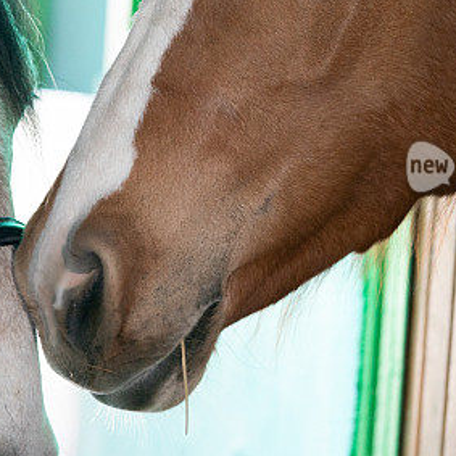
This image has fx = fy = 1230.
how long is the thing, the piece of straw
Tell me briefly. The estimated length of the piece of straw is 6.3 cm.
